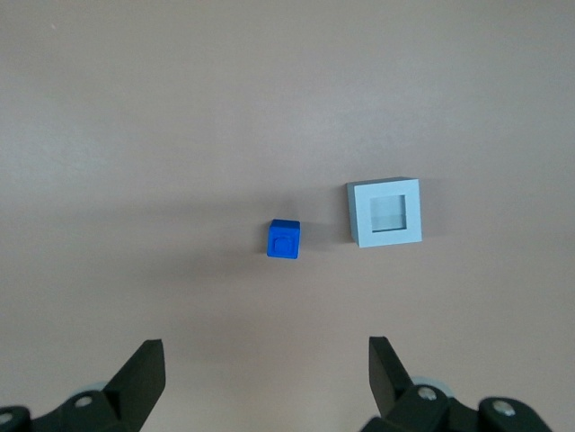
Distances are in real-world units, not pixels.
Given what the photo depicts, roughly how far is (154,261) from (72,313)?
0.593ft

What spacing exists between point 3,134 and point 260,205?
0.433 meters

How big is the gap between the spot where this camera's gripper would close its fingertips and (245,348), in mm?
489

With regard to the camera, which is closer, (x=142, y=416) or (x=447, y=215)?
(x=142, y=416)

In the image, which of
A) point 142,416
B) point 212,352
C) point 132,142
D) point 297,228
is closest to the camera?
point 142,416

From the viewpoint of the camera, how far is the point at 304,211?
0.567m

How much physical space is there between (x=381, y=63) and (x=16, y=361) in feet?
2.655

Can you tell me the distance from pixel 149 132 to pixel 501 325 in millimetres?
669

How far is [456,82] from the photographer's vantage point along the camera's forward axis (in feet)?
1.734

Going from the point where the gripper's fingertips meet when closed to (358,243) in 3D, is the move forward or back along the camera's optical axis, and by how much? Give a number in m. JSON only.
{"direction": "forward", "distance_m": 0.338}

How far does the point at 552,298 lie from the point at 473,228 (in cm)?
18.5

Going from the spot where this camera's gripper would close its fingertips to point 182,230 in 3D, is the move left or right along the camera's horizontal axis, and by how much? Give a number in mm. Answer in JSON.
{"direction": "left", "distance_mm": 172}

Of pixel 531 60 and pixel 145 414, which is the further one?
pixel 531 60

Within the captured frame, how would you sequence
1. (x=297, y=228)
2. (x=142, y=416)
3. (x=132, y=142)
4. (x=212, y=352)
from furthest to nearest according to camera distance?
(x=212, y=352), (x=132, y=142), (x=297, y=228), (x=142, y=416)

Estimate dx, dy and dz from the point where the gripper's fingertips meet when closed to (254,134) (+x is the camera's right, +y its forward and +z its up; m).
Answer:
(-0.049, 0.395, 0.183)

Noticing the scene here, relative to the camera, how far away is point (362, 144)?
0.548 meters

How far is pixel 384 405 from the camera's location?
0.121 metres

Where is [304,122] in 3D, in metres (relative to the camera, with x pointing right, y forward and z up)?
(0.020, 0.545, 0.147)

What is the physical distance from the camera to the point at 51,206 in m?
0.574

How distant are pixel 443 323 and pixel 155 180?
1.768ft

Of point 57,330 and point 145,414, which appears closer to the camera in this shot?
point 145,414

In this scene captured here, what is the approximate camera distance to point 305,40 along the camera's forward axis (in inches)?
20.65

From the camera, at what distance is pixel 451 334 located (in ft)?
1.938

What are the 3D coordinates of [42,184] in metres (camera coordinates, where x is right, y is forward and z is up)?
(-0.412, 0.568, 0.054)

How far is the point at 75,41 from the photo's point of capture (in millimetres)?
532

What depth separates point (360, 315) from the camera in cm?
59.0

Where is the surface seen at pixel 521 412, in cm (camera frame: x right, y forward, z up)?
(5.8, 8.7, -5.0)
